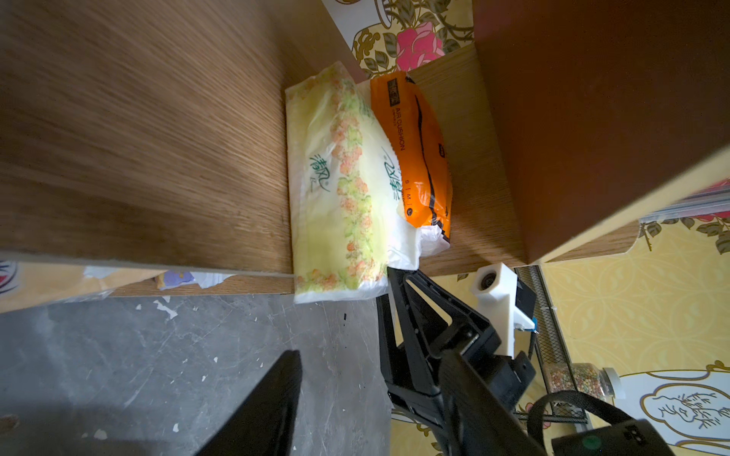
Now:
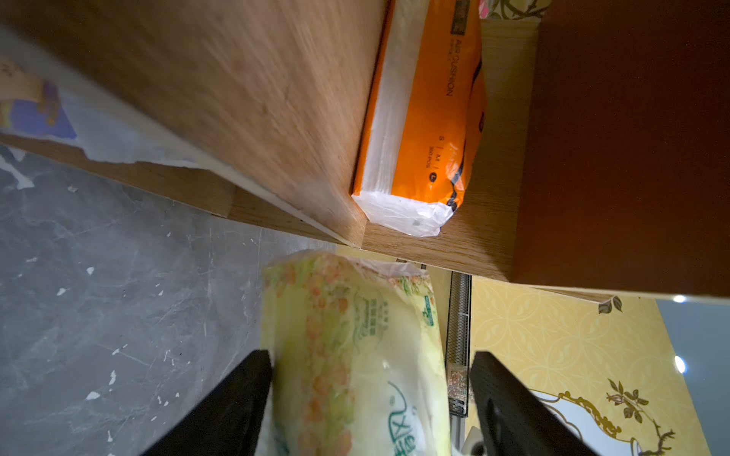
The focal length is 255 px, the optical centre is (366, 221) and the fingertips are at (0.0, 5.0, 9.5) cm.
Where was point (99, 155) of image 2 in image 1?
[207, 284]
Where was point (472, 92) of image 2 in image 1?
[422, 136]
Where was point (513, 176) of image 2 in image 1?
[497, 172]
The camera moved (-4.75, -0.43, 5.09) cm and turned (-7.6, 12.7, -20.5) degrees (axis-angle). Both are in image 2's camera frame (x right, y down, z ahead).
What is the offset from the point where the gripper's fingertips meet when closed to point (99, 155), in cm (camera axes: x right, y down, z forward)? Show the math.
Match in image 1: (207, 284)
Lens distortion: small, but non-square pixels can throw off triangulation
Depth by eye: about 10.9 cm
Right of the camera: about -11.5 cm
Down from the camera: about -2.6 cm
From the fingertips = (right, down, depth) - fingertips = (-11.5, -2.6, 10.9) - (0.0, 5.0, 9.5) = (-11.5, -7.6, 1.4) cm
Between the fingers? no
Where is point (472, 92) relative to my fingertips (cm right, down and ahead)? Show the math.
Match in image 1: (422, 136)
Lens distortion: small
Corrected for the turn = (422, 136) rotated by (7.6, -12.7, 20.5) degrees = (399, 117)
Parallax in x = 399 - 472 = -73 px
Pixels from centre = 399 - 366 = 33 px
Depth = (focal length * move right - pixels from centre * move ahead) / parallax = (255 * (-4.75) - 33 * 5.09) / (-73) = (-1211.25 - 167.97) / (-73) = -1379.22 / (-73) = 18.9 cm
Right of the camera: about 7.9 cm
Down from the camera: about -9.0 cm
From the fingertips = (right, down, depth) - fingertips = (7.9, -9.0, 18.9) - (0.0, 5.0, 9.5) = (7.9, -14.0, 9.4) cm
Between the fingers? no
